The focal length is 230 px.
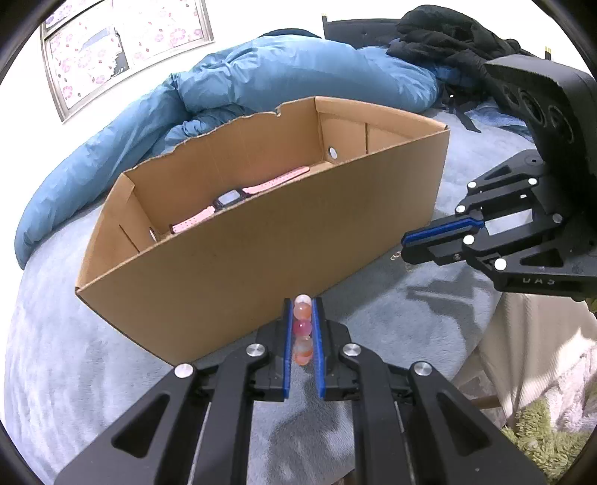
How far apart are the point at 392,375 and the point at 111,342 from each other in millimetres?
266

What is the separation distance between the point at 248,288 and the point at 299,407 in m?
0.088

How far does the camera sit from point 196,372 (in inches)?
2.62

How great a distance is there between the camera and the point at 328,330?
9.2 cm

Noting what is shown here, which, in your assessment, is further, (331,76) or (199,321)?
(331,76)

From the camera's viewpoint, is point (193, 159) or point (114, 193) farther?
point (193, 159)

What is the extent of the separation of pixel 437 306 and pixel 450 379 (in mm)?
64

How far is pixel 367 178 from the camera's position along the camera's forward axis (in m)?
0.130

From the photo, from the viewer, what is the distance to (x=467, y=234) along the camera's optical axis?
0.368 ft

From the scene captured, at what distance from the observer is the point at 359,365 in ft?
0.230

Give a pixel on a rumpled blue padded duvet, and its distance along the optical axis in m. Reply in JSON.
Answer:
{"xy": [231, 89], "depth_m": 0.421}

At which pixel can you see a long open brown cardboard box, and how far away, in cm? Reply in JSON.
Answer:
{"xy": [261, 257], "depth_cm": 12.7}

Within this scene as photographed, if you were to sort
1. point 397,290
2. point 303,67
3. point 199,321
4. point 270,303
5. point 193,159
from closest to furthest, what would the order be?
point 199,321
point 270,303
point 397,290
point 193,159
point 303,67

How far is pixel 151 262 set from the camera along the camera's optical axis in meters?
0.093

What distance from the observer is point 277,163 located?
32.8 cm

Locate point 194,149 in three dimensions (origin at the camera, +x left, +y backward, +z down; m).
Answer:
(0.135, -0.254, -0.133)

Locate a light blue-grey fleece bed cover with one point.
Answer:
[67,335]

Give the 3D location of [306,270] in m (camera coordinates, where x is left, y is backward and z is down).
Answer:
(-0.006, -0.157, 0.013)

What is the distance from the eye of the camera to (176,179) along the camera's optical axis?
10.36 inches

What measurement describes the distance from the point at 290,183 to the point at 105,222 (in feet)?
0.525
